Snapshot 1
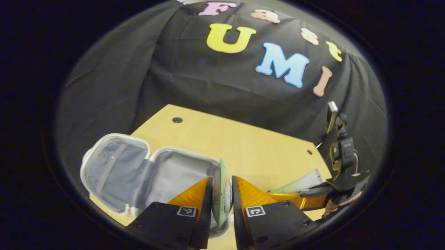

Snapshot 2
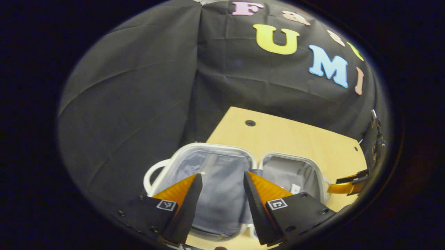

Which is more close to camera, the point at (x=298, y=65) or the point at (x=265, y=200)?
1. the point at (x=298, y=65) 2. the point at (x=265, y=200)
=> 2. the point at (x=265, y=200)
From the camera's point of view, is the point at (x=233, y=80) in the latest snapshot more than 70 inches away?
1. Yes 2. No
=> 2. No
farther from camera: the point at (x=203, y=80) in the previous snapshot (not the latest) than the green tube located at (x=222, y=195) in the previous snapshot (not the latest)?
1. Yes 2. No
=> 1. Yes
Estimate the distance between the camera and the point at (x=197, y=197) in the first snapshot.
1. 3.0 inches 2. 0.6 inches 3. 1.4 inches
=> 1. 3.0 inches
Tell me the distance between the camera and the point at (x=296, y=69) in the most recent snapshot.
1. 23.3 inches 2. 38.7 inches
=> 1. 23.3 inches
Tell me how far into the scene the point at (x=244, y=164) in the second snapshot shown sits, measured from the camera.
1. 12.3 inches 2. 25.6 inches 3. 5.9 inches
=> 1. 12.3 inches
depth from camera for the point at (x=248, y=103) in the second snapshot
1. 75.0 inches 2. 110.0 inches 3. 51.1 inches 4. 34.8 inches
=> 4. 34.8 inches
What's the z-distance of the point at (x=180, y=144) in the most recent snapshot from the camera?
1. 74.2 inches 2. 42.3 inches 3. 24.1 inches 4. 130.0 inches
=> 2. 42.3 inches
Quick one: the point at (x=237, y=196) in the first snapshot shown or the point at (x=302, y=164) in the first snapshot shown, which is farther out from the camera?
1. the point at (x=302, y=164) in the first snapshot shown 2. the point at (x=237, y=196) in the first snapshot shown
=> 1. the point at (x=302, y=164) in the first snapshot shown
